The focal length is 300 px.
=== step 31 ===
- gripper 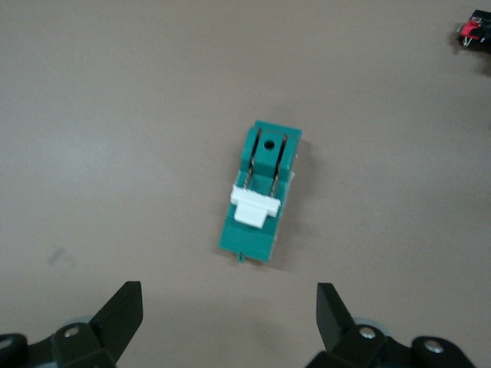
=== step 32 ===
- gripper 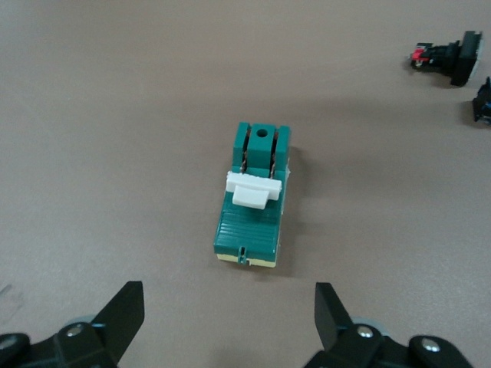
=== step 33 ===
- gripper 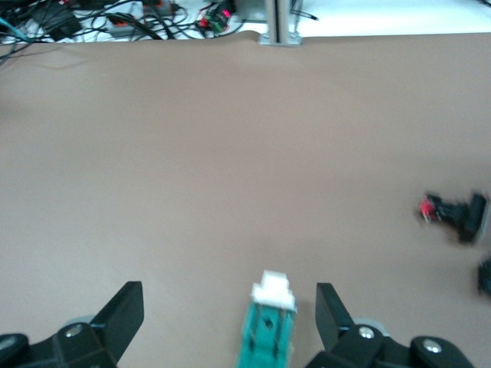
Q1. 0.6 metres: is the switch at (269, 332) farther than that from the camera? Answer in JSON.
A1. {"result": false}

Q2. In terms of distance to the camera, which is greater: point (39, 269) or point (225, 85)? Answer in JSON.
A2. {"result": "point (225, 85)"}

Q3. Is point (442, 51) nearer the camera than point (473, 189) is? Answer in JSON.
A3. {"result": false}

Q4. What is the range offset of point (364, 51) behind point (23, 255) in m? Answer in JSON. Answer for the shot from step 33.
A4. {"result_m": 0.152}

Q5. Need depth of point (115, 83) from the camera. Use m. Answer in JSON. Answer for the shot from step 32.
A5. {"result_m": 0.354}

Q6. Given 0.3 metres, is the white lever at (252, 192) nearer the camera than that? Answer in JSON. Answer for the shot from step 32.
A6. {"result": true}

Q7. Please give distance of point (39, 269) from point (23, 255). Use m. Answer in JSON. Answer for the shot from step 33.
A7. {"result_m": 0.036}

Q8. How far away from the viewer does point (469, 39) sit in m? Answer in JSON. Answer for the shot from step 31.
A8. {"result_m": 0.283}

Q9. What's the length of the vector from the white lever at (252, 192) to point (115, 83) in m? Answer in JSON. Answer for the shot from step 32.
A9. {"result_m": 0.255}

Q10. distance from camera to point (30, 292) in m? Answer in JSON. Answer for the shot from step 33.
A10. {"result_m": 0.363}

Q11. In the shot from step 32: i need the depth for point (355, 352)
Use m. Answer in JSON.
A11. {"result_m": 0.093}

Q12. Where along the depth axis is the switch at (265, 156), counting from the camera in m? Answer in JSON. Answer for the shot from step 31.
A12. {"result_m": 0.240}

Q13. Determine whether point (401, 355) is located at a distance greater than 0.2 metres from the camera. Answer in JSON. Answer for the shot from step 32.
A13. {"result": false}

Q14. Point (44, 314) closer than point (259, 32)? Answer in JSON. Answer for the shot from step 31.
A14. {"result": true}

